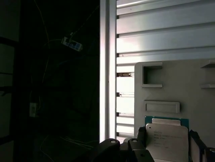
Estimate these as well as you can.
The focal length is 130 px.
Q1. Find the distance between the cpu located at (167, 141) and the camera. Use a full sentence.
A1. Seen from the camera, the cpu located at (167, 141) lies at a depth of 0.145 m.

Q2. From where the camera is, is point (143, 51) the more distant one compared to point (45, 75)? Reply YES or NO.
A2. NO

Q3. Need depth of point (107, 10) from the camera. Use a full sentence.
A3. In camera coordinates, point (107, 10) has a depth of 0.268 m.

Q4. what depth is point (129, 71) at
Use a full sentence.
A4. The z-distance from the camera to point (129, 71) is 0.253 m.

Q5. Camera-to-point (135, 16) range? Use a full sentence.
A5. The estimated depth of point (135, 16) from the camera is 0.253 m.

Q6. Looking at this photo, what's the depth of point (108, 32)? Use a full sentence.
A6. The depth at point (108, 32) is 0.267 m.

